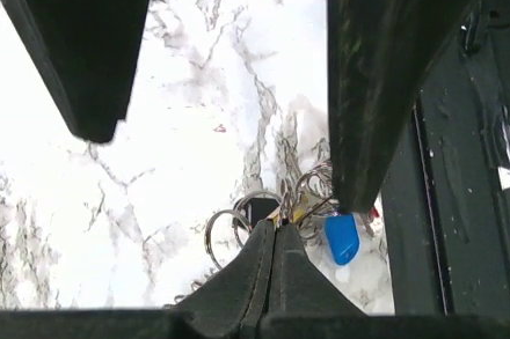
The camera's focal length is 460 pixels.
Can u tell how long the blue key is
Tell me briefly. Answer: That's around 3.0 cm.
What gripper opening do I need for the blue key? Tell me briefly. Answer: Approximately 1.9 cm.
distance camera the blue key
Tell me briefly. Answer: Looks like 28.7 cm.
